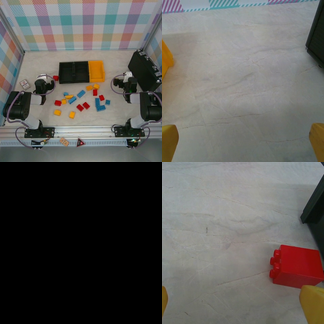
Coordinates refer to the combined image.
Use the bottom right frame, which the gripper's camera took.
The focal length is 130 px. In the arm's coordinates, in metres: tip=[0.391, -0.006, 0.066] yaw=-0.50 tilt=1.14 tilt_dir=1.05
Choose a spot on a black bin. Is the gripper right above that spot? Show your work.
Black bin: at (323, 202)
Where the gripper would land: (231, 309)
Error right in the picture ≈ 0.111 m
Error up in the picture ≈ 0.106 m
Picture right, in the arm's axes = (cos(yaw), sin(yaw)) = (cos(-0.50), sin(-0.50)) = (0.878, -0.479)
Picture up, in the arm's axes = (-sin(yaw), cos(yaw)) = (0.479, 0.878)
Move = error right · picture right + error up · picture up = 0.111 · (0.878, -0.479) + 0.106 · (0.479, 0.878) = (0.148, 0.040) m
Target = tip + move = (0.391, -0.006) + (0.148, 0.040) = (0.539, 0.034) m
Length of the move = √(0.148² + 0.040²) = 0.153 m
Lined up (within 0.02 m)? 0.153 ≥ 0.02, so no
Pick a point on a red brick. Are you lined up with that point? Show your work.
Red brick: at (296, 266)
Where the gripper would land: (231, 309)
Error right in the picture ≈ 0.062 m
Error up in the picture ≈ 0.029 m
Picture right, in the arm's axes = (cos(yaw), sin(yaw)) = (cos(-0.50), sin(-0.50)) = (0.878, -0.479)
Picture up, in the arm's axes = (-sin(yaw), cos(yaw)) = (0.479, 0.878)
Move = error right · picture right + error up · picture up = 0.062 · (0.878, -0.479) + 0.029 · (0.479, 0.878) = (0.068, -0.004) m
Target = tip + move = (0.391, -0.006) + (0.068, -0.004) = (0.459, -0.010) m
Length of the move = √(0.068² + (-0.004)²) = 0.068 m
Lined up (within 0.02 m)? 0.068 ≥ 0.02, so no
